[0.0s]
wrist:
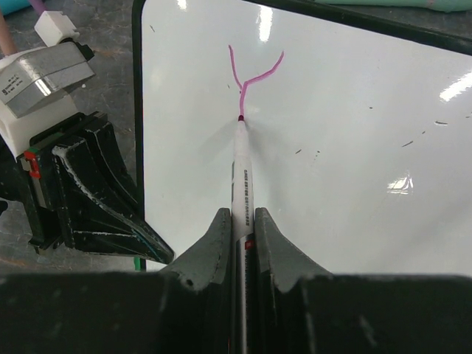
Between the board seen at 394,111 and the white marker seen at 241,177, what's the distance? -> 0.084 metres
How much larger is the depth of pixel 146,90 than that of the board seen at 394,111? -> 0.037 metres
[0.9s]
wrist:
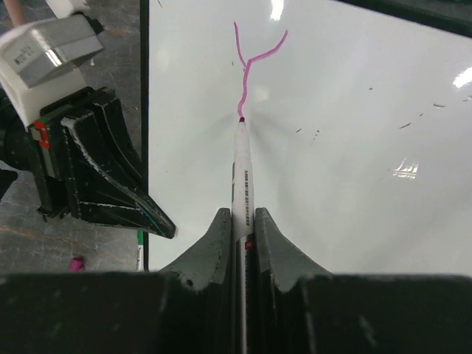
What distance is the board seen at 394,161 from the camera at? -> 0.179 metres
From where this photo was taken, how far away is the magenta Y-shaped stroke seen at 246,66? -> 0.179 metres
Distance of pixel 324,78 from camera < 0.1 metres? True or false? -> false
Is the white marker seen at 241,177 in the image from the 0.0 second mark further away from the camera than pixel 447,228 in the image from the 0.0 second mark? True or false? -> false
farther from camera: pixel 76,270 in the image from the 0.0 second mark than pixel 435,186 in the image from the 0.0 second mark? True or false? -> true
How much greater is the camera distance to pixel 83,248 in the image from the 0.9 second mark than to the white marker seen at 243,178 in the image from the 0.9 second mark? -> 0.229 metres
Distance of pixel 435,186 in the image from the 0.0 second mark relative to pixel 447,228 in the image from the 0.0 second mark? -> 0.031 metres
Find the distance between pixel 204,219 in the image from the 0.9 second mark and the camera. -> 0.260 metres
